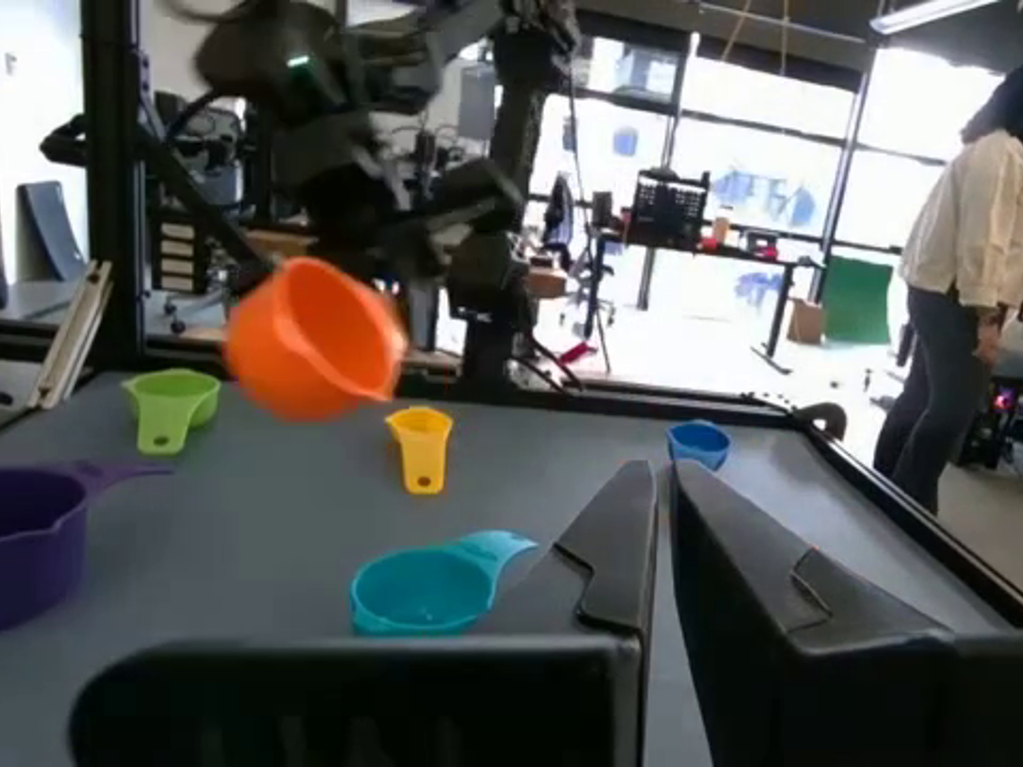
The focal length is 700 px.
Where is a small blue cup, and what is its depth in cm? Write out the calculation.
Pixel: (702, 444)
Edge pixels: (667, 434), (726, 450)
Apparent size = sqrt((726 - 667)^2 + (450 - 434)^2) = 61 px
Real size ≈ 5.8 cm
Depth = focal length * real size / apparent size = 700 * 5.8 / 61 = 66.6 cm
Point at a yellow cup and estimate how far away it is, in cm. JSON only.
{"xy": [423, 427], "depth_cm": 60.6}
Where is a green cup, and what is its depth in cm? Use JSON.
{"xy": [171, 401], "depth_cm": 56.0}
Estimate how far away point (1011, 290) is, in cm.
196.6
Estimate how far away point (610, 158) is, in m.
4.524
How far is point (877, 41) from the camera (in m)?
4.530
